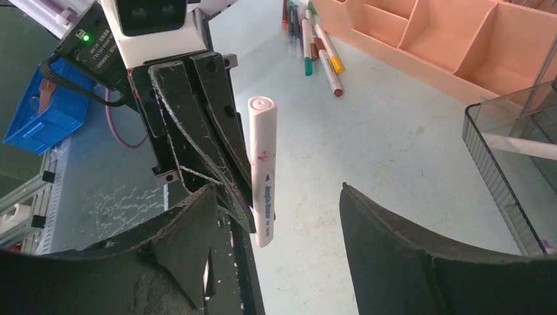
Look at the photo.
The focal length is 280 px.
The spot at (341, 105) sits 419 mm from the camera.
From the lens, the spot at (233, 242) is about 412 mm away.
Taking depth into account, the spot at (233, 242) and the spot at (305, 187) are 132 mm apart.
